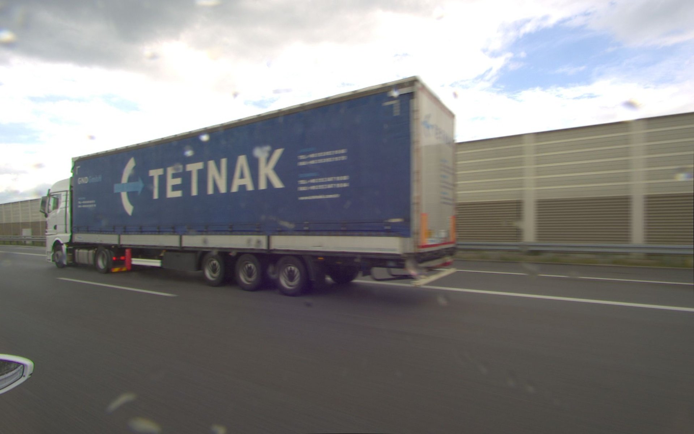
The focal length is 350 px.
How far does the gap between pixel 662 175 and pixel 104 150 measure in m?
21.1

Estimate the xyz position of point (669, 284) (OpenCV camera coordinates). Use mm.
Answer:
(8373, 1520, 9214)

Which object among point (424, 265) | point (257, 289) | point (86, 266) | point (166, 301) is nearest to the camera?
point (424, 265)

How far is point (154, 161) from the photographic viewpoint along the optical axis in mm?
10598

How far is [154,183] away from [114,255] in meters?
3.26

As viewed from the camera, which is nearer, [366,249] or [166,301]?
[366,249]

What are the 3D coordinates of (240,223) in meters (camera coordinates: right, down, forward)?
(-2.57, 0.00, 8.55)

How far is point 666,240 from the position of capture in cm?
1364

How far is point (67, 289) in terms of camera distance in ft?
29.2

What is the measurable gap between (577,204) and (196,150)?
15.5 meters

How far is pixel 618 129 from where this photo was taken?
591 inches

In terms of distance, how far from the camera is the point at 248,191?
846cm

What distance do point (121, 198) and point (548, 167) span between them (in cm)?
1741

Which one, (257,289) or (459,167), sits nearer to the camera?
(459,167)

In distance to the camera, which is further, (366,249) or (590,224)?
(590,224)

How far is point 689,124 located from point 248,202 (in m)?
16.9

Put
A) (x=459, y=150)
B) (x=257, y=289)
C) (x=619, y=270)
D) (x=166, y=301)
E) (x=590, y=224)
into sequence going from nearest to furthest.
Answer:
(x=459, y=150) → (x=166, y=301) → (x=257, y=289) → (x=619, y=270) → (x=590, y=224)

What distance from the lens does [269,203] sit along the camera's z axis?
807 cm

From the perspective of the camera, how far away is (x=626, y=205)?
14.8m

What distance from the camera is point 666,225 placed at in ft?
46.3

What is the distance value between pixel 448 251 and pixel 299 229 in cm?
318

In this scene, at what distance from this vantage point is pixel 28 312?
21.1 ft

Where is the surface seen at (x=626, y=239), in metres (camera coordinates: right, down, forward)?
(11.64, 0.64, 14.82)
